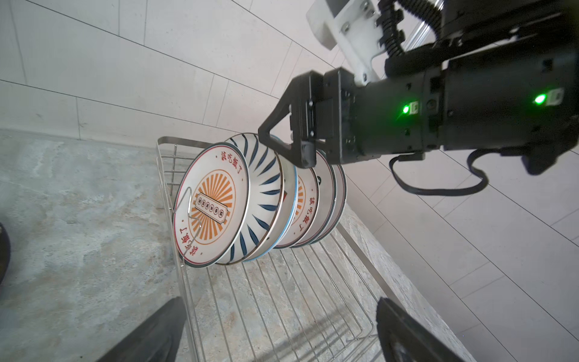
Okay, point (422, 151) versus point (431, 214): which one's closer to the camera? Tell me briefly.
Of point (422, 151) and point (431, 214), nearest the camera position is point (422, 151).
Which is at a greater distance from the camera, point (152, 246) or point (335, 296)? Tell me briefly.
Comparing how far point (152, 246) and point (335, 296) are from the camera, the farther is point (335, 296).
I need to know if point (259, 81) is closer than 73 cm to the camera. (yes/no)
Yes
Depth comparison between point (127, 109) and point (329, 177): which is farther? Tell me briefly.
Of point (127, 109) and point (329, 177), the more distant from the viewpoint is point (127, 109).
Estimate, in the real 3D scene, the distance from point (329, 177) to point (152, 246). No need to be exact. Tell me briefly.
As the crow flies, point (329, 177) to point (152, 246) is 31 cm.
